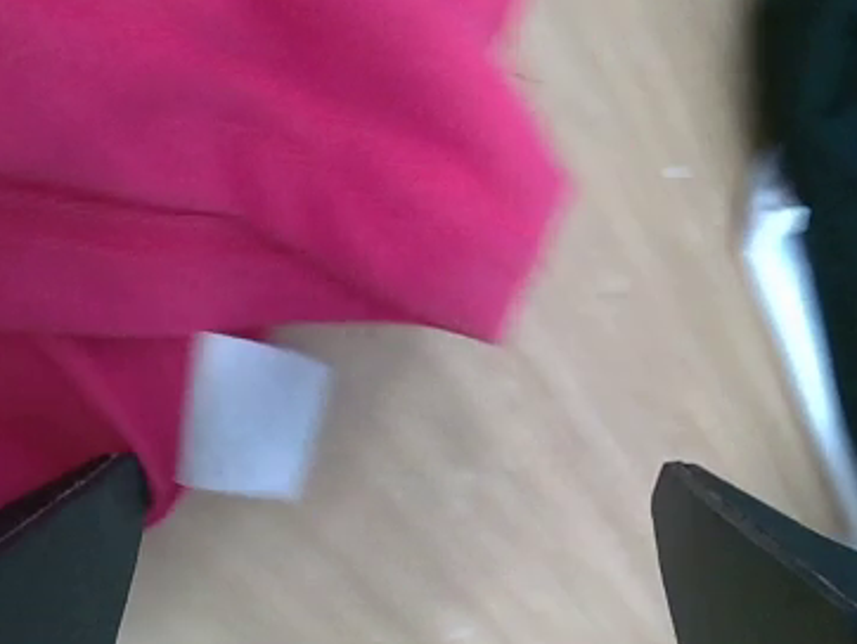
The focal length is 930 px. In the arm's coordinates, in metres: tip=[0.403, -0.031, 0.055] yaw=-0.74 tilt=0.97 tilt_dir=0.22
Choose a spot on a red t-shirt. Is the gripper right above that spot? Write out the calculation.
Red t-shirt: at (1, 93)
Spot straight below the gripper: (297, 458)
Gap right in the image: about -0.050 m
Gap up in the image: about 0.060 m
Image right, in the arm's axes = (cos(yaw), sin(yaw)) = (cos(-0.74), sin(-0.74)) = (0.738, -0.674)
Image up, in the arm's axes = (-sin(yaw), cos(yaw)) = (0.674, 0.738)
Move = gap right * image right + gap up * image up = -0.050 * (0.738, -0.674) + 0.060 * (0.674, 0.738) = (0.004, 0.078) m
Target = tip + move = (0.403, -0.031) + (0.004, 0.078) = (0.407, 0.047) m
Length of the move = sqrt(0.004^2 + 0.078^2) = 0.078 m
Lined up (within 0.02 m)? 0.078 >= 0.02, so no
